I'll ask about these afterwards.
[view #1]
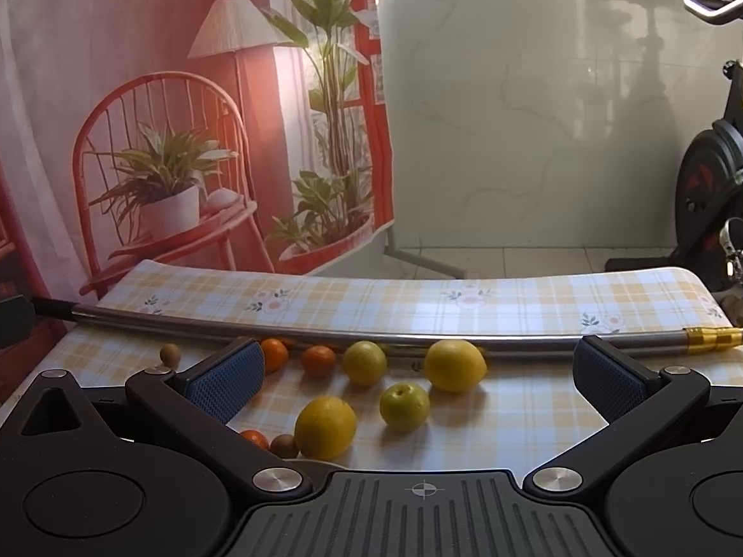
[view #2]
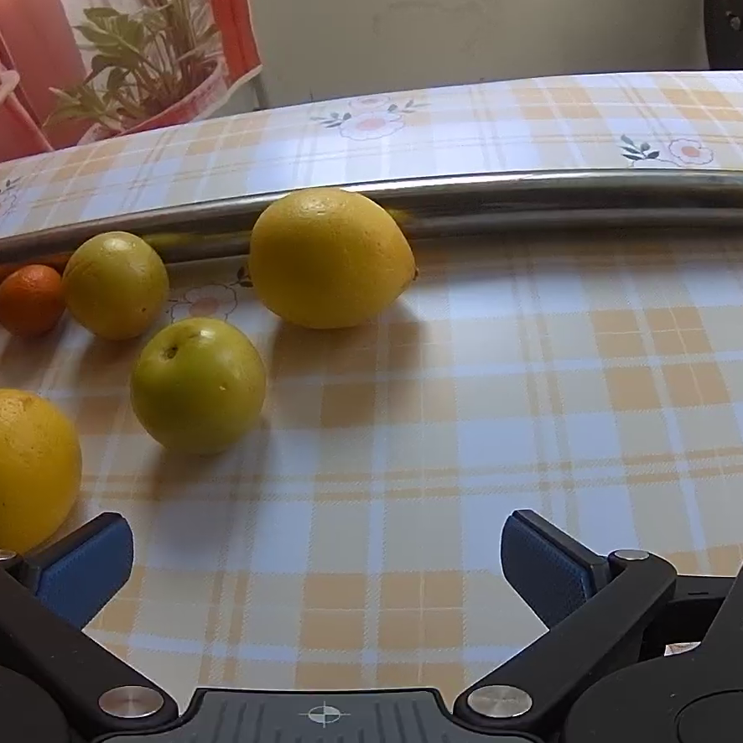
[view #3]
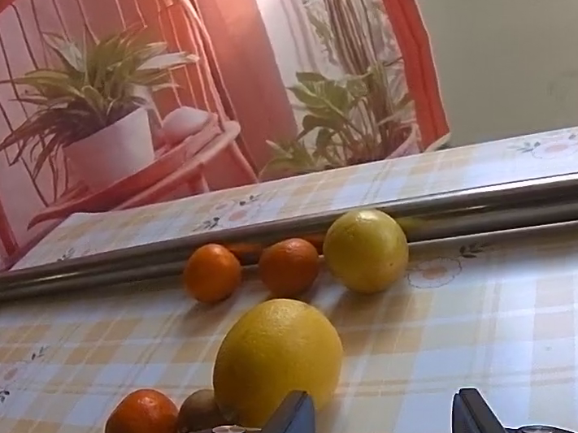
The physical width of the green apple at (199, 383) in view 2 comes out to 4.7cm.
